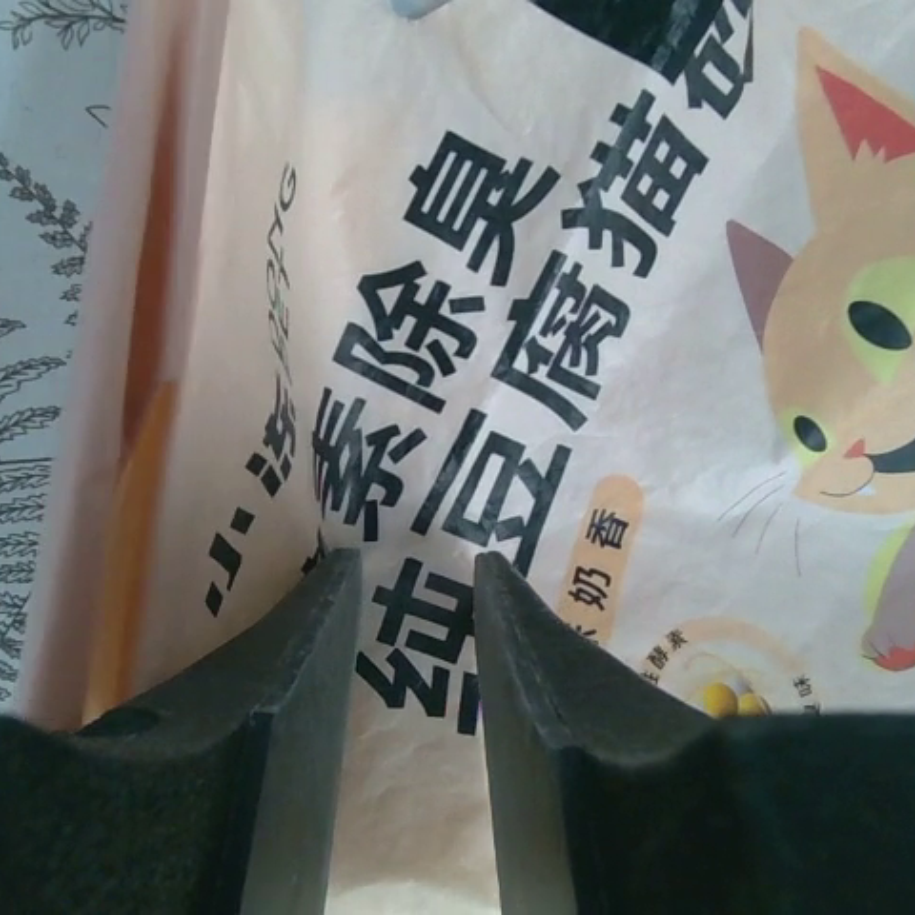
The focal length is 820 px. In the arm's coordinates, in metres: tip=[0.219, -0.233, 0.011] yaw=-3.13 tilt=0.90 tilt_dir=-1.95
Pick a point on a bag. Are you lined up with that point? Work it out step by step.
Bag: pixel (702, 304)
Going straight down, the gripper lands at: (404, 564)
Gap right in the picture ~ 0.061 m
Gap up in the picture ~ 0.050 m
Picture right, in the arm's axes = (cos(yaw), sin(yaw)) = (cos(-3.13), sin(-3.13)) = (-1.000, -0.012)
Picture up, in the arm's axes = (-sin(yaw), cos(yaw)) = (0.012, -1.000)
Move = gap right * picture right + gap up * picture up = 0.061 * (-1.000, -0.012) + 0.050 * (0.012, -1.000) = (-0.060, -0.051) m
Goal = tip + move = (0.219, -0.233) + (-0.060, -0.051) = (0.159, -0.284) m
Length of the move = sqrt((-0.060)**2 + (-0.051)**2) = 0.079 m
Lined up (within 0.02 m)? 0.079 >= 0.02, so no
